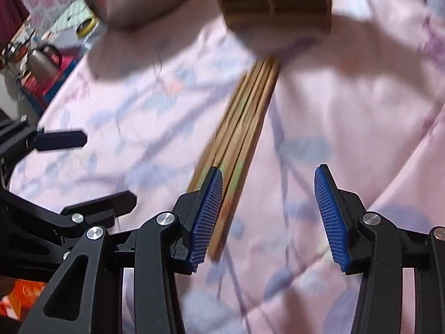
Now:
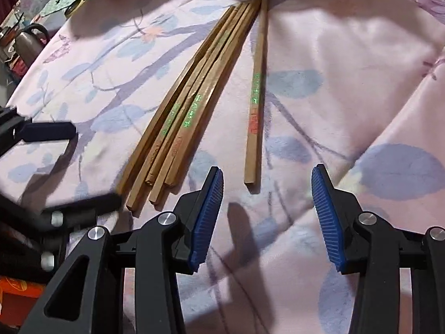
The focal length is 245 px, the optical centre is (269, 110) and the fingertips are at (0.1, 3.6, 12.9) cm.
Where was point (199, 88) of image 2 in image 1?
[224, 153]
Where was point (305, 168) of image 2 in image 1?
[315, 228]
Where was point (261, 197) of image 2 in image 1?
[279, 250]
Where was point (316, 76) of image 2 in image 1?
[327, 144]
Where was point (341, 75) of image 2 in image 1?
[349, 142]
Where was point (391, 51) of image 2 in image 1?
[395, 113]
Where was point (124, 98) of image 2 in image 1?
[154, 156]
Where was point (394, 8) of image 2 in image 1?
[400, 62]
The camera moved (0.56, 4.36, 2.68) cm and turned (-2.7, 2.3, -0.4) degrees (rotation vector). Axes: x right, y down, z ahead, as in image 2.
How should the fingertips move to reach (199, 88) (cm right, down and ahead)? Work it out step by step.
Match in image 1: (224, 153)
Lens distortion: small
Corrected for the turn = (224, 153) rotated by (2.7, -2.3, 0.4) degrees = (214, 141)
Disparity in y = 141 - 88 = 53 px
Pixels from centre = 141 - 110 = 31 px
Depth = (focal length * move down - pixels from centre * move ahead) / disparity = (245 * 4.36 - 31 * 2.68) / 53 = (1068.2 - 83.08) / 53 = 985.12 / 53 = 18.6 cm
Right of the camera: about -5.5 cm
Down from the camera: about -1.7 cm
From the fingertips = (right, down, depth) - fingertips = (-5.5, -1.7, 18.6) - (0.1, 3.6, 12.9) = (-5.6, -5.3, 5.7) cm
Would the fingertips close on that exact spot? no
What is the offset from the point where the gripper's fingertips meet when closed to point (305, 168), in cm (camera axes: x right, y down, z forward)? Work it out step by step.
Match in image 1: (315, 228)
Lens distortion: too large to triangulate
Estimated depth: about 13.5 cm
Right of the camera: about 2.1 cm
Down from the camera: about 3.3 cm
From the fingertips = (right, down, depth) - fingertips = (2.1, 3.3, 13.5) - (0.1, 3.6, 12.9) = (2.0, -0.3, 0.6) cm
Would the fingertips close on that exact spot? maybe
